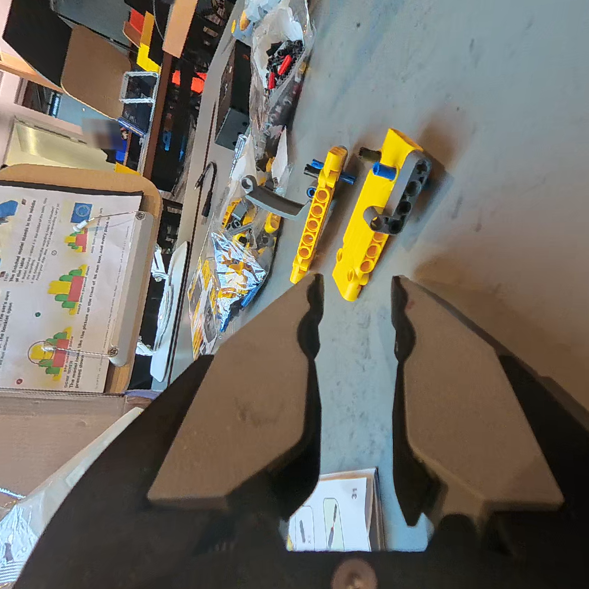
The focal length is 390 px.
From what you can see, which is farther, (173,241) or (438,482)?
(173,241)

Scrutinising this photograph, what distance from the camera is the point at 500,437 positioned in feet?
0.22

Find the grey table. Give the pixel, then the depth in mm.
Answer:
[521, 54], 120 mm

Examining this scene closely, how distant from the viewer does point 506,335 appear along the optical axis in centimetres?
10.5

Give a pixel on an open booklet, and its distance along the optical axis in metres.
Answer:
[337, 511], 0.160 metres

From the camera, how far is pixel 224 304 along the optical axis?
314mm

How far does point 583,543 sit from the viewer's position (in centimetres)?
4.9

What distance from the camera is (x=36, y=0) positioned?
5.749 ft

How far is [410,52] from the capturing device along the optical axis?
181mm

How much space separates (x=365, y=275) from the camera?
0.17 m

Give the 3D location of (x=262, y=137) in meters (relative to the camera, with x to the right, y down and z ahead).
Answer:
(-0.020, -0.122, 0.317)

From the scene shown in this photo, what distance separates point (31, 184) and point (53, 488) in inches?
20.53

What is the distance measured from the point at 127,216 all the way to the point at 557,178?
23.05 inches

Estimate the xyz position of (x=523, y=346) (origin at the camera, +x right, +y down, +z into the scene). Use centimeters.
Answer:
(6.6, 1.5, 9.9)

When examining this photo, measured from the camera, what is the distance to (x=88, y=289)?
0.57 metres

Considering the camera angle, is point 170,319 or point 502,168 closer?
point 502,168

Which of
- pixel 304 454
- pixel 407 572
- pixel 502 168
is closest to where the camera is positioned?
pixel 407 572

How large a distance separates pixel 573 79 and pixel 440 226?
2.29 inches

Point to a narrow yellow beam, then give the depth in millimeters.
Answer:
[317,213], 200 millimeters

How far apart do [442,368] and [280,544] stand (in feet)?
0.16
